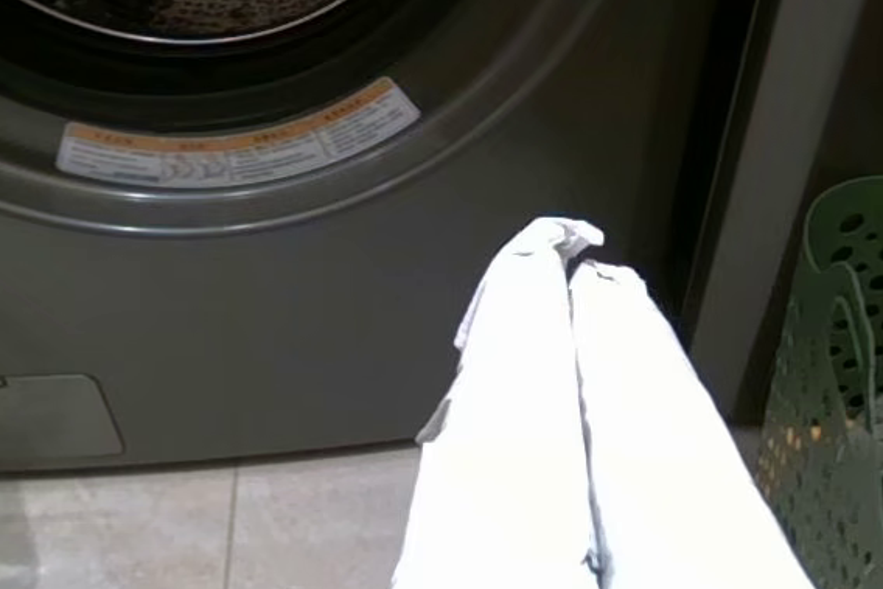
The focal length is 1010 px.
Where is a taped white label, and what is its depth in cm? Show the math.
Pixel: (268, 154)
Opposite edges: (60, 167), (420, 116)
Span in the image = √((420 - 60)² + (167 - 116)²) = 364 px
Real span ≈ 23.3 cm
Depth = focal length · real span / span in the image = 1010 · 23.3 / 364 = 64.7 cm
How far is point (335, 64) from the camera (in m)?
0.636
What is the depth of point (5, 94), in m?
0.617
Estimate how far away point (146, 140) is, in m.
0.645
